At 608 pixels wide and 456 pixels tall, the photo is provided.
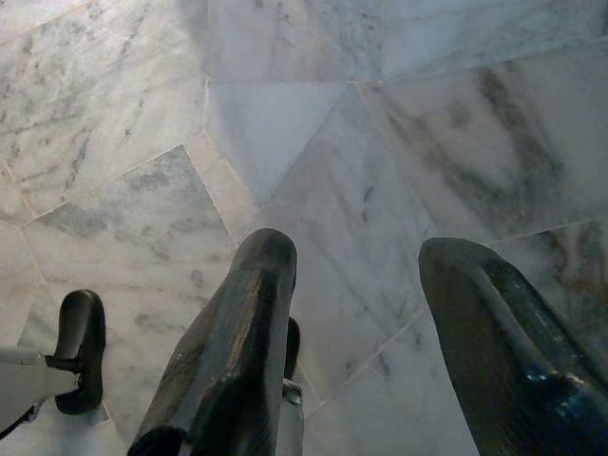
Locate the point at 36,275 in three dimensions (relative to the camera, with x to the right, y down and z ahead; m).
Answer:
(-0.453, 0.089, 0.648)

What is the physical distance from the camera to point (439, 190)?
662 millimetres

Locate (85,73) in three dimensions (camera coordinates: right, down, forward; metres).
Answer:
(-0.389, -0.267, 0.682)

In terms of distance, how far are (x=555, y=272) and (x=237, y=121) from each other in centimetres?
60.5

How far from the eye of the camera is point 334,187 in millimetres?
663

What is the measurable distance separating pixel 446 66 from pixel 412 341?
1.580ft

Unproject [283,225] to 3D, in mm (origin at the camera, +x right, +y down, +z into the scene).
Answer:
(-35, 4, 659)

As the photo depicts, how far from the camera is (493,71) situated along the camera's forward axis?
0.677m

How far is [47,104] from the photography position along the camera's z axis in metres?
0.677

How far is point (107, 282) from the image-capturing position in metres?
0.647

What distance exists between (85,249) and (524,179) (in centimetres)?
76.4

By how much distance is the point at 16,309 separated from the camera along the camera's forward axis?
642mm

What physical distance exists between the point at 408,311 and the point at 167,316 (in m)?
0.404

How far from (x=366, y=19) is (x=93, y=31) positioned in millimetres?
489

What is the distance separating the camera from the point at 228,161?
0.667m

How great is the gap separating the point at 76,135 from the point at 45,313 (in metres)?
0.308

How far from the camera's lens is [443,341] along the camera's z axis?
88mm

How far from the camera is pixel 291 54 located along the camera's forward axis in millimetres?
681
